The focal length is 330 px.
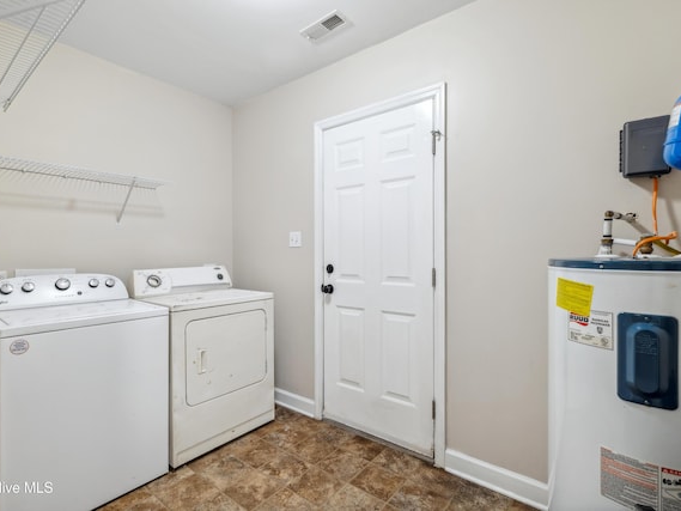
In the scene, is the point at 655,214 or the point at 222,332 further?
the point at 222,332

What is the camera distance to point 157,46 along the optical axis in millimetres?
2040

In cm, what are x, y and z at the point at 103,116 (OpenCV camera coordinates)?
(-160, -94, 216)

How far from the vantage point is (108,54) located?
2.10m

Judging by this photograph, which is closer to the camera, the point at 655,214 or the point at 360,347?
the point at 655,214

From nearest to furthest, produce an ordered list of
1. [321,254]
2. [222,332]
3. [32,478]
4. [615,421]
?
[615,421] → [32,478] → [222,332] → [321,254]

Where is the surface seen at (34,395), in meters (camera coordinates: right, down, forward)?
(-1.27, 0.58, 1.32)

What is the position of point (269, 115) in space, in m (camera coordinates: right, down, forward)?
(-0.58, -1.14, 2.67)

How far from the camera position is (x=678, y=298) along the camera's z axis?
91 cm

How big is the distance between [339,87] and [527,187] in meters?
1.38

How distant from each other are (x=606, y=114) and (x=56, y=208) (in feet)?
9.63

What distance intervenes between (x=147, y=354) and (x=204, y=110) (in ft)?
6.73

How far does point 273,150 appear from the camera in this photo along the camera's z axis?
2638 millimetres

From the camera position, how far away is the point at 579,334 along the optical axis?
1.06 m

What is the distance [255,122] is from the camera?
9.08 ft

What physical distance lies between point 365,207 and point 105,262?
1788 millimetres

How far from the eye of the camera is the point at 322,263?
236 cm

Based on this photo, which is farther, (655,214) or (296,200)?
(296,200)

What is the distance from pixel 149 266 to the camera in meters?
2.41

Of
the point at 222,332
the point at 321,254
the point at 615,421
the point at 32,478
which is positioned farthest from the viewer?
the point at 321,254

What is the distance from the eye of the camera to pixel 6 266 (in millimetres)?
1782

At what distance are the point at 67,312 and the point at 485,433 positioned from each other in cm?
217

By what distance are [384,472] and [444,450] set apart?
35 centimetres
